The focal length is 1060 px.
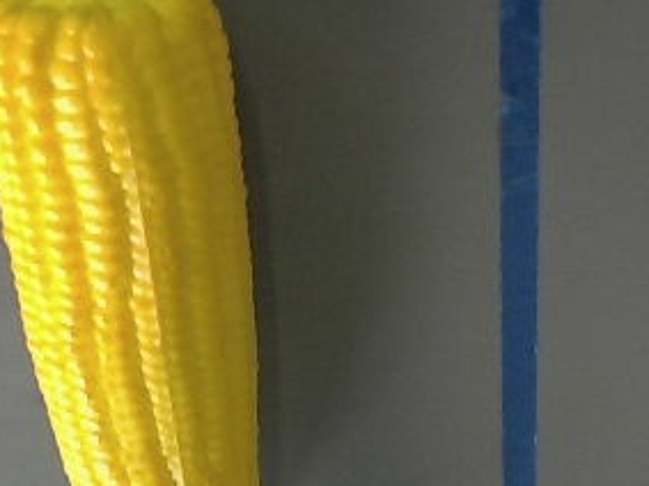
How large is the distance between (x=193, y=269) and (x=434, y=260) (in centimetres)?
8.0

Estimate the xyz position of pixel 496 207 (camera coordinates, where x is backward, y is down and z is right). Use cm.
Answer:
(-26.9, -0.9, 4.2)

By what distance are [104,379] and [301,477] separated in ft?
0.304

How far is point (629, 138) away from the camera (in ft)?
0.879

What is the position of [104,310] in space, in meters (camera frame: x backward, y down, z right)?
(-0.211, 0.014, -0.044)

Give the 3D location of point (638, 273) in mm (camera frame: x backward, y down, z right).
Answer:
(-287, 7, 81)

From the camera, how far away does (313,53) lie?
0.790 feet

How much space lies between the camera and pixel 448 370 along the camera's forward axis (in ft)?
0.949

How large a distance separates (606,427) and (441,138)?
4.07 inches

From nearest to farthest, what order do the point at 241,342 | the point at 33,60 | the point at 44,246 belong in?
1. the point at 33,60
2. the point at 44,246
3. the point at 241,342

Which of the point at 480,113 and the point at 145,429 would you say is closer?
the point at 145,429

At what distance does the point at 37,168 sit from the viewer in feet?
0.643

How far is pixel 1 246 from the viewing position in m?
0.247

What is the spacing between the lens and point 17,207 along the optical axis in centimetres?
20.4

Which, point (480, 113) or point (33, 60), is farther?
point (480, 113)

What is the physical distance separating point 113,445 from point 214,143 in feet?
0.233

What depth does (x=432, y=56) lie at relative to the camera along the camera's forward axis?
9.72 inches

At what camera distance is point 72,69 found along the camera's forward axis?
18.7 cm

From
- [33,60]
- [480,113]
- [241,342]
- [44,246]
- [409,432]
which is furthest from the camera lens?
[409,432]

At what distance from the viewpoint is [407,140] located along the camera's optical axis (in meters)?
0.256

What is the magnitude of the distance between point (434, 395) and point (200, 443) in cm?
8.1

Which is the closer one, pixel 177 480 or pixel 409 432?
pixel 177 480

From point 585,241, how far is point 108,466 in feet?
0.432
